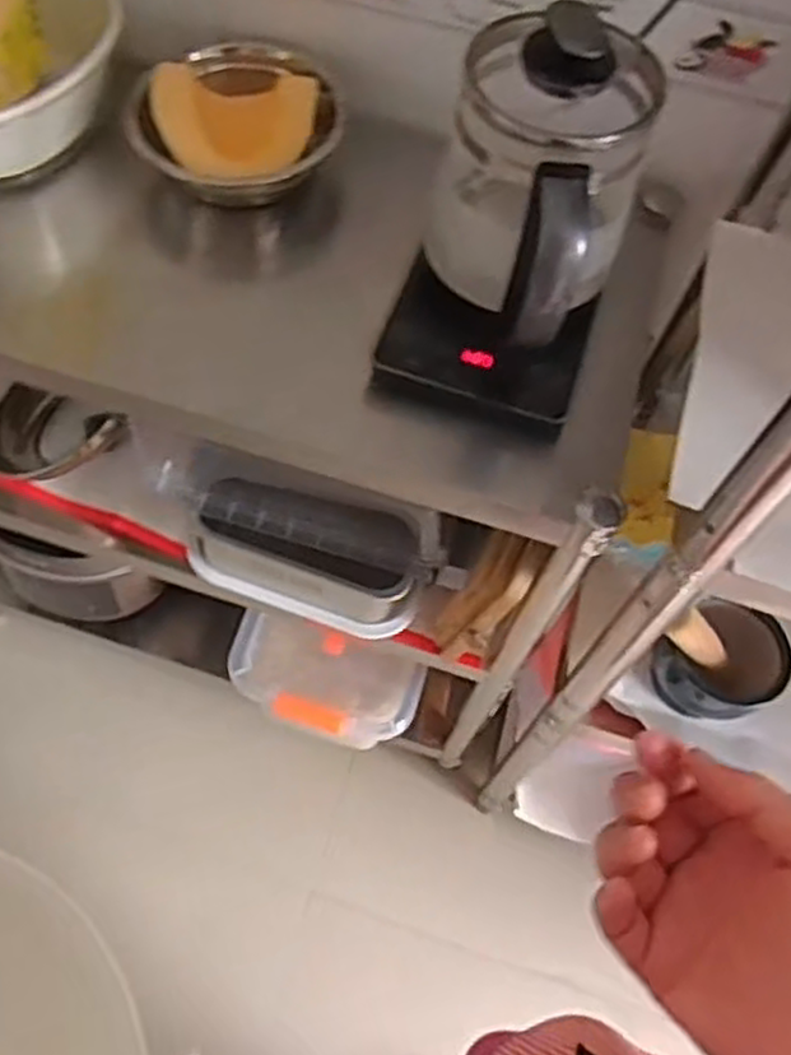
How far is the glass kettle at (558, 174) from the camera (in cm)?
64.7
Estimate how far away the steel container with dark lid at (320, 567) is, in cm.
91.1
